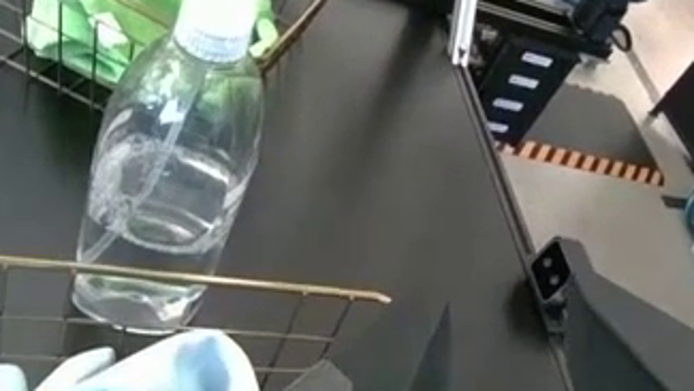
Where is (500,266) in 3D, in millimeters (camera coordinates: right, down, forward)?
(134, 61, 588)

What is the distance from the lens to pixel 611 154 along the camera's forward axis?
2.455m

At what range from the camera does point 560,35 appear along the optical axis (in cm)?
91.2

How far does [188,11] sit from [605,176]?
2.260m

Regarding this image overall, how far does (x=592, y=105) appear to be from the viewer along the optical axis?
2.654 meters

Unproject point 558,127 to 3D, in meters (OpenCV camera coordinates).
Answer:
(0.775, -0.250, 2.448)

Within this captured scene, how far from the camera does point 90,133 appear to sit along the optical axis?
53.4 centimetres

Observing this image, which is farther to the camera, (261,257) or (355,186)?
(355,186)

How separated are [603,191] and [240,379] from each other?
88.32 inches

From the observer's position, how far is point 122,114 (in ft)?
1.146

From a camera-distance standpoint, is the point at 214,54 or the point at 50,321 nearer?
the point at 214,54

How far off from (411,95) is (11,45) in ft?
1.158

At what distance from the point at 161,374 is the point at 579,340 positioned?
0.163 m

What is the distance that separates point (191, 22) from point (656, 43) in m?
3.466

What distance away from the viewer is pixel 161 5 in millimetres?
510

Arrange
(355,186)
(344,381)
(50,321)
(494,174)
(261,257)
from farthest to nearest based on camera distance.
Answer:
(494,174), (355,186), (261,257), (50,321), (344,381)

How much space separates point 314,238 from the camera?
539mm

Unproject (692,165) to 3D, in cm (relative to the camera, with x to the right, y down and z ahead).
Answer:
(137.9, -11.9, 259.1)

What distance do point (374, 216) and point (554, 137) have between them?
1.963 meters

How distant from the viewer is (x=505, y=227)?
0.624m

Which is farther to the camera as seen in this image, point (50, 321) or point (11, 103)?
point (11, 103)

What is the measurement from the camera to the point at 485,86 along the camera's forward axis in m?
0.951

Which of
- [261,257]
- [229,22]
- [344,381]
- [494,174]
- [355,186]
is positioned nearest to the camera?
[344,381]
